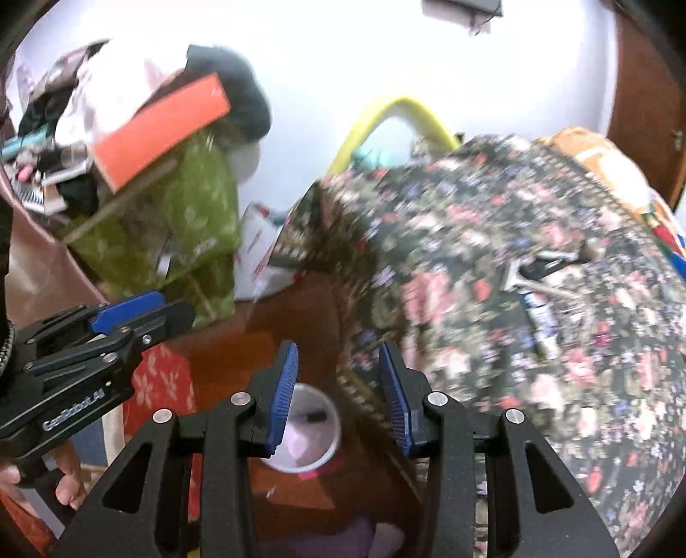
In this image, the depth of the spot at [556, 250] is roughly 28.3 cm.
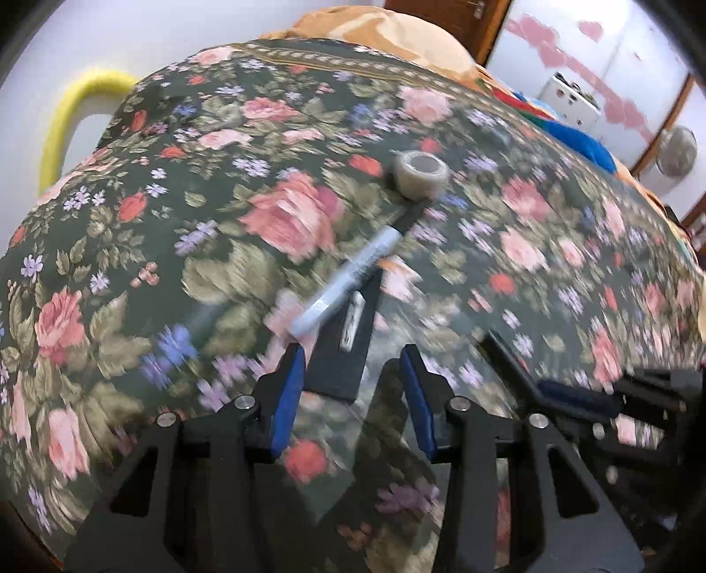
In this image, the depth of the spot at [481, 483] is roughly 4.5 cm.
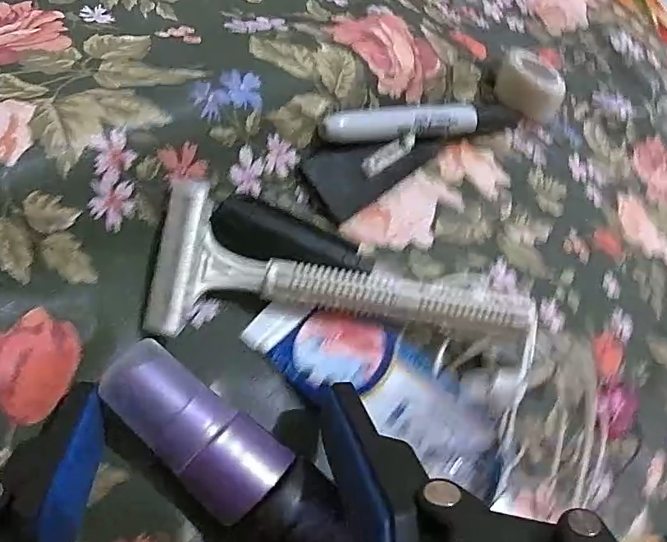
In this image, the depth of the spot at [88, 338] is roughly 11.6 cm.
